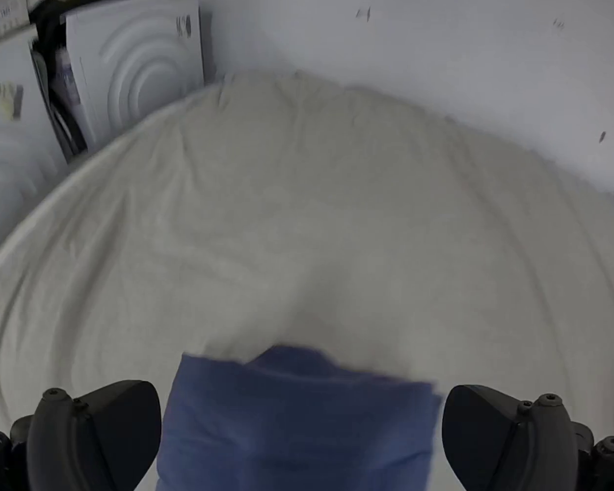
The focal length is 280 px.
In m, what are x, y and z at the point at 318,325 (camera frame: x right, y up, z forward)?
(0.012, -0.081, 0.276)

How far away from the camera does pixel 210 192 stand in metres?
0.399

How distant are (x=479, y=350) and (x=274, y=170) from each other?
388 millimetres

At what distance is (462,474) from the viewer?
0.195 feet

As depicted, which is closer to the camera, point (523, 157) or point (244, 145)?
point (244, 145)

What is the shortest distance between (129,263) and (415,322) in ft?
1.147

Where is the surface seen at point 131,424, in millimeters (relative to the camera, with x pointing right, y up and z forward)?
(-55, -56, 65)

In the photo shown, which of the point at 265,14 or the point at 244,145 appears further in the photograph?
the point at 265,14

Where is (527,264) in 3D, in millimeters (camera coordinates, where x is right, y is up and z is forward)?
(343, -27, 346)

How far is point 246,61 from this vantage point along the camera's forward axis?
3.223 ft

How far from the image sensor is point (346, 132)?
55.7cm

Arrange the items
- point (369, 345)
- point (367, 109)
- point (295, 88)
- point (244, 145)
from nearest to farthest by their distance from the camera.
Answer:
point (369, 345)
point (244, 145)
point (367, 109)
point (295, 88)

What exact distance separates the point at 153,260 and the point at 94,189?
0.241 meters

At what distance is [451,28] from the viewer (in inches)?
24.98

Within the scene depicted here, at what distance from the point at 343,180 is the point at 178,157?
0.300 m

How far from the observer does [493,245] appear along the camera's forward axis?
36.5 centimetres

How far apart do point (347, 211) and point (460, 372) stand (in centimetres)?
25.3

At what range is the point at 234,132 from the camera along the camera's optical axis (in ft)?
1.727

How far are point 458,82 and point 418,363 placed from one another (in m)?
0.923

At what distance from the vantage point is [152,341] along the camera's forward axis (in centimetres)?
24.9

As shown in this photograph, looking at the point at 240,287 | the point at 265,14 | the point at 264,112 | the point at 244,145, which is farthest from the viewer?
the point at 265,14

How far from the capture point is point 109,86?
588mm
